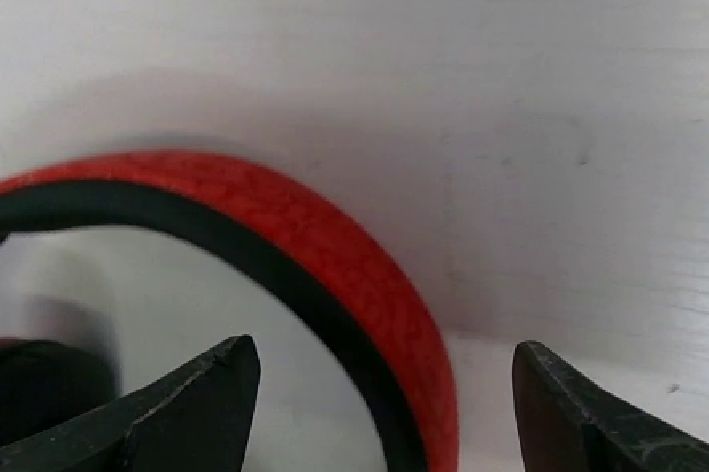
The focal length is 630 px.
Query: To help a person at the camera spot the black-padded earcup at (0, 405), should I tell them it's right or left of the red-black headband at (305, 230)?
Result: Left.
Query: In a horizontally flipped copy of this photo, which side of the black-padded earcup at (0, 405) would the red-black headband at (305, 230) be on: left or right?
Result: Left.
